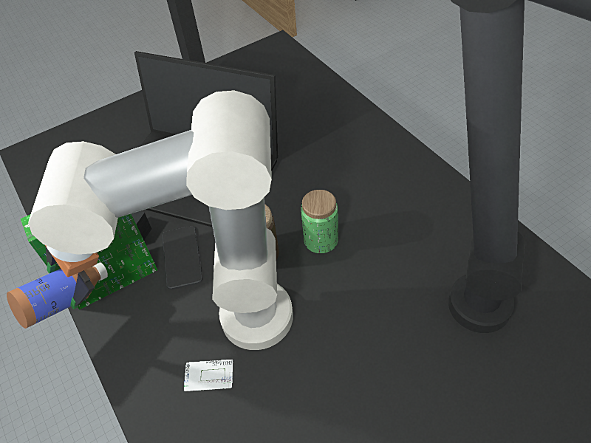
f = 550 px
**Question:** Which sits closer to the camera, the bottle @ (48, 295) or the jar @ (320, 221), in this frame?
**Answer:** The bottle

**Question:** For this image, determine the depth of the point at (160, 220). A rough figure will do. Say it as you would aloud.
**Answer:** Forty-eight inches

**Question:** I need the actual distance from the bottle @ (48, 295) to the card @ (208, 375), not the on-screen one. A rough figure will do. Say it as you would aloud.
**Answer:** Twelve inches

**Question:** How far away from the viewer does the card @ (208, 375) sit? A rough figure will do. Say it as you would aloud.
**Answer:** Thirty-nine inches

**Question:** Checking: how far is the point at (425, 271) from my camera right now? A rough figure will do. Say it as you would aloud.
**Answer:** Forty-three inches

